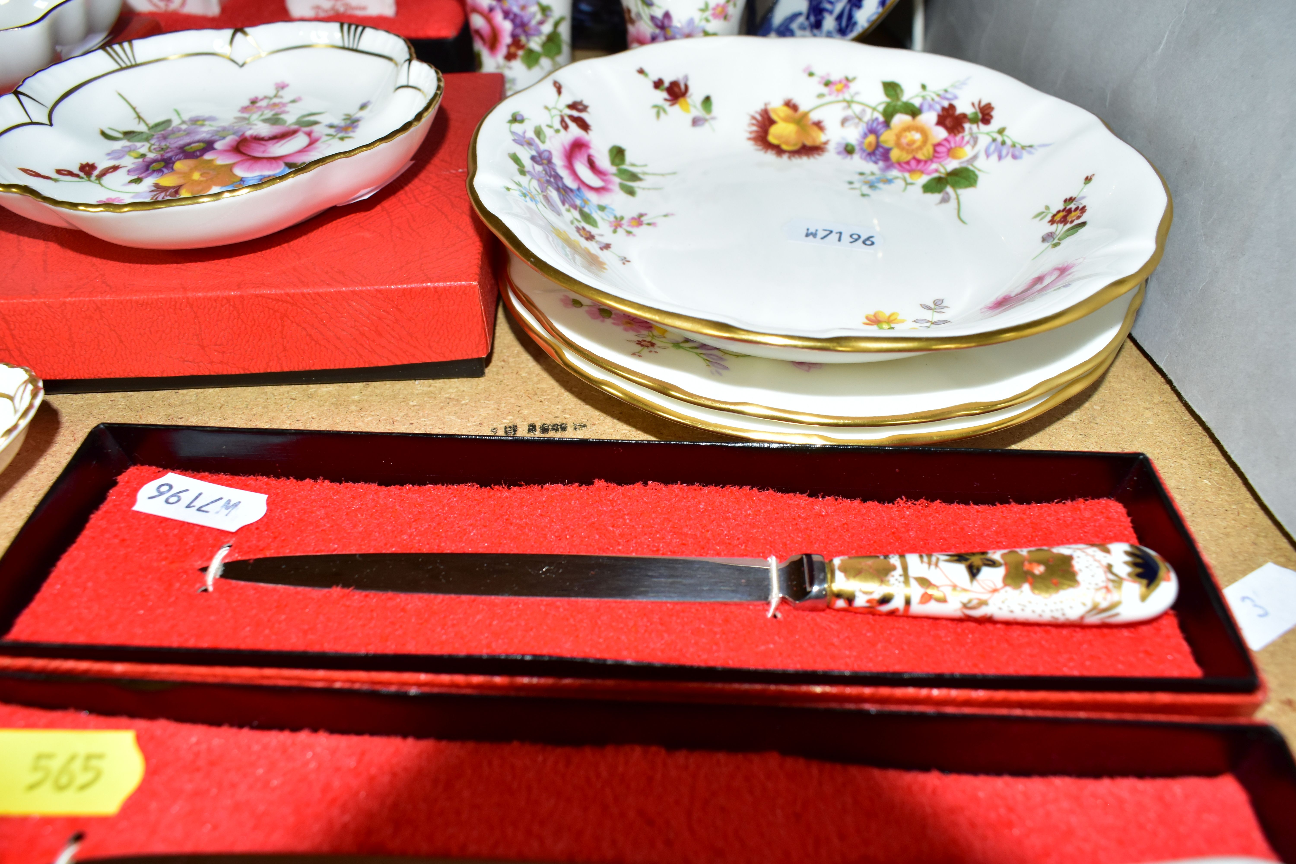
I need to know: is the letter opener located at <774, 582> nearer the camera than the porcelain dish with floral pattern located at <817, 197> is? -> yes
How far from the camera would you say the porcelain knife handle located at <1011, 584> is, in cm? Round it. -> 20 cm
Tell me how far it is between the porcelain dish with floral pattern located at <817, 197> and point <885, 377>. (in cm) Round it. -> 10 cm
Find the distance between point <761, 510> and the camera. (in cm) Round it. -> 24 cm
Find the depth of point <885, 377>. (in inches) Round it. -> 10 in
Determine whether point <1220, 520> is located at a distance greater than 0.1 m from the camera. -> yes
